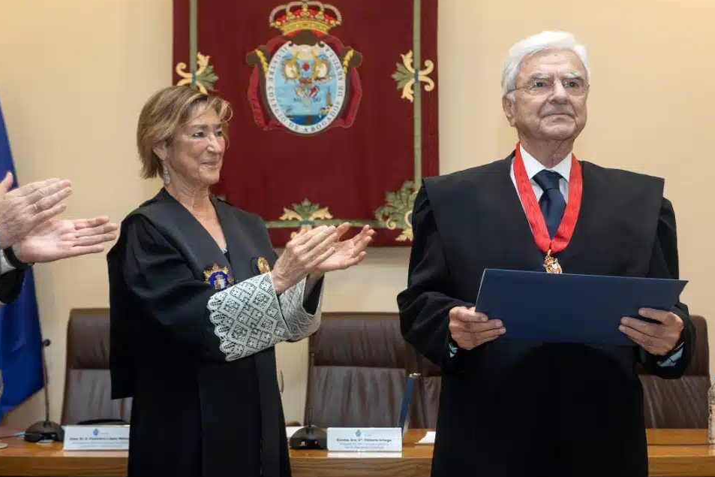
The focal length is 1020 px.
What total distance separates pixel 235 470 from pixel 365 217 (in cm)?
254

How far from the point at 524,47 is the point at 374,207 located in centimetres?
263

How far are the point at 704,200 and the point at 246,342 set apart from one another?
327 centimetres

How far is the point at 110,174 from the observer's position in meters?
4.84

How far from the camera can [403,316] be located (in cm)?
205

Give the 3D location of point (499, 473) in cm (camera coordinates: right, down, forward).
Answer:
(26, 43, 185)

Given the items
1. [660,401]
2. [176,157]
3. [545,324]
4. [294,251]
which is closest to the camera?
[545,324]

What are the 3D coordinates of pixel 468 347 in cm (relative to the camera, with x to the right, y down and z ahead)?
(20, 19, 182)

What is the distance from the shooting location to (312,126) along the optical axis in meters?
4.78

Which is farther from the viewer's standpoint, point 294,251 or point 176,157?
point 176,157

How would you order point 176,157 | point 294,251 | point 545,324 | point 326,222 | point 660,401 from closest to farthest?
point 545,324 → point 294,251 → point 176,157 → point 660,401 → point 326,222

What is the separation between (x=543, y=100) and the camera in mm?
2056

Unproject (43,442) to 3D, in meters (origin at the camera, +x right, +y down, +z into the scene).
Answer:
(-0.89, 0.58, 2.85)

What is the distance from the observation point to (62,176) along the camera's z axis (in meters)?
4.84

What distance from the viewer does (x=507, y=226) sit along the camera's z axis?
197cm

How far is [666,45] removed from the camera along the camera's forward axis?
4894 mm

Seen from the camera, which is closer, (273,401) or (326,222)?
(273,401)

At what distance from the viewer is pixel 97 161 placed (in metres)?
4.84

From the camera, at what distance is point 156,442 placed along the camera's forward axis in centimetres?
232

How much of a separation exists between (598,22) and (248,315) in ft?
10.6

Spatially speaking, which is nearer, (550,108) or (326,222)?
(550,108)

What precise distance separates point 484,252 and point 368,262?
2859mm

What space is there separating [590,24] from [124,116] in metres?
2.25
